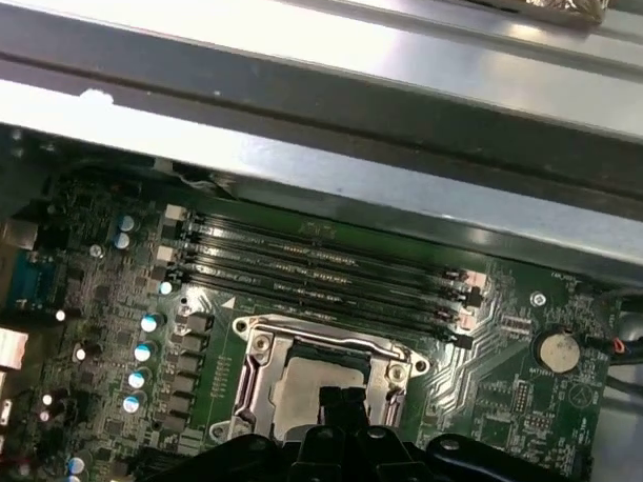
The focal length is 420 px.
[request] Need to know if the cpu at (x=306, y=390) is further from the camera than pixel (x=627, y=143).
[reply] Yes
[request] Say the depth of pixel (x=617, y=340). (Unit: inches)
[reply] About 7.7 in
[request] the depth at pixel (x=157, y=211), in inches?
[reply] About 8.4 in
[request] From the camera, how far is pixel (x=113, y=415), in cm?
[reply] About 21.1 cm
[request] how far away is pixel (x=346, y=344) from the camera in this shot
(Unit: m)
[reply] About 0.210 m
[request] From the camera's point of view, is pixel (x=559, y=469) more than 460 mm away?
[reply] No
